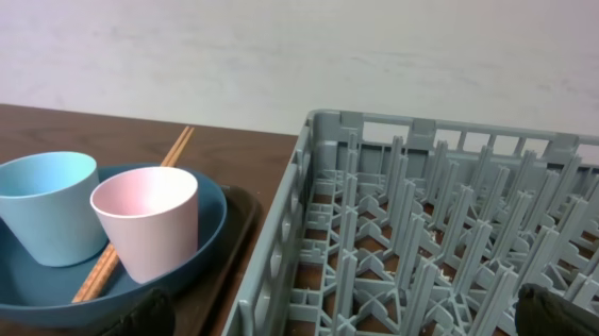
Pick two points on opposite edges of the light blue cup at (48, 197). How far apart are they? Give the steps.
Actual span ≈ 10.2 cm
Endpoints: (43, 153), (58, 266)
Span in pixels = √((58 − 43)² + (266 − 153)²) = 114 px
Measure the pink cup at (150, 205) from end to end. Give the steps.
Actual span ≈ 9.2 cm
Endpoints: (132, 170), (181, 263)
Span in pixels = √((181 − 132)² + (263 − 170)²) = 105 px
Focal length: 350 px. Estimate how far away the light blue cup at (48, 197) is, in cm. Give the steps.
Depth = focal length × actual span / span in pixels = 350 × 10.2 / 114 = 31.3 cm
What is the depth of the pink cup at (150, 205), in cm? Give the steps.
Depth = focal length × actual span / span in pixels = 350 × 9.2 / 105 = 30.7 cm
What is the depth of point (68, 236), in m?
0.290
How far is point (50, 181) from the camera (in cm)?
31.2
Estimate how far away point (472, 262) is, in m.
0.289
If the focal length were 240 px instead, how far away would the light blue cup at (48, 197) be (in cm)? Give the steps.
Depth = focal length × actual span / span in pixels = 240 × 10.2 / 114 = 21.5 cm
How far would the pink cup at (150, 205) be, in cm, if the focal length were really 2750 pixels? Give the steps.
Depth = focal length × actual span / span in pixels = 2750 × 9.2 / 105 = 241.0 cm
